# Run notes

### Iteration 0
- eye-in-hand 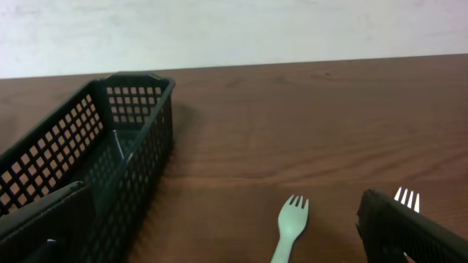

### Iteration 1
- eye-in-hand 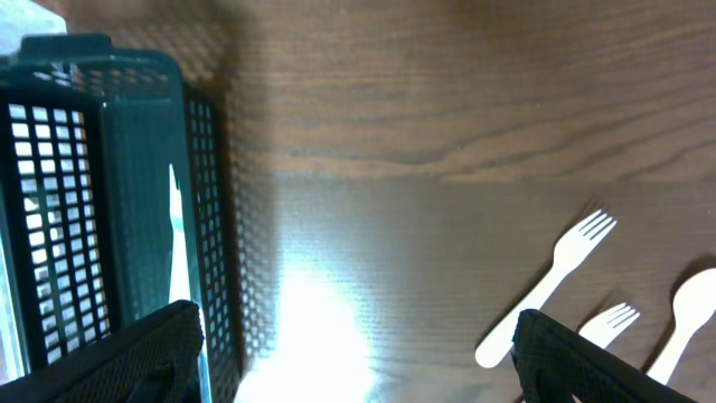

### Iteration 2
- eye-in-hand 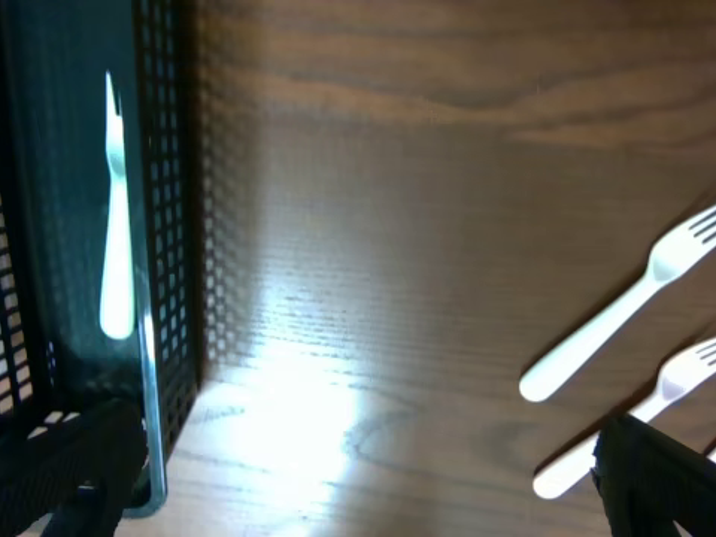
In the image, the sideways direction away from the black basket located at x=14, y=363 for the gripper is right.
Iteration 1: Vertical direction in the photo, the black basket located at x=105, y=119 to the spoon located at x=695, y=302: down.
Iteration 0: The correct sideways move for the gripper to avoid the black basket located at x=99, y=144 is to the right.
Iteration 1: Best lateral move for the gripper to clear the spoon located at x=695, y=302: left.
